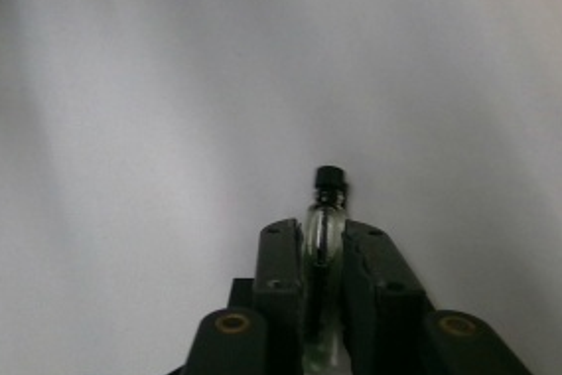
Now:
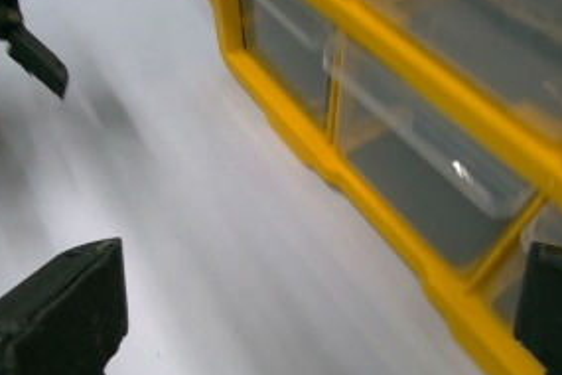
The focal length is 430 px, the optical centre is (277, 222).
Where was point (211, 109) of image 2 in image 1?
out of view
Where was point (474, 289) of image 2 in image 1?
out of view
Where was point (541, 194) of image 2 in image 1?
out of view
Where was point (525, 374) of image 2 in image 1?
out of view
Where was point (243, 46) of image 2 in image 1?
out of view
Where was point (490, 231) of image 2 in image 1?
out of view
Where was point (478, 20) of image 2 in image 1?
out of view
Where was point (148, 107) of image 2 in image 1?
out of view
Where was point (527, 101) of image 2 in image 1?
out of view
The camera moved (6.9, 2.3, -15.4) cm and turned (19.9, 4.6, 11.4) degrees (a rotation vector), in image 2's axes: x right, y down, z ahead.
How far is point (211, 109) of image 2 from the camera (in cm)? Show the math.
Match in image 1: out of view, so can't triangulate
Depth ≈ 33.5 cm
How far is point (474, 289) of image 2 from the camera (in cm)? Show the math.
Match in image 1: out of view, so can't triangulate
Depth ≈ 21.2 cm
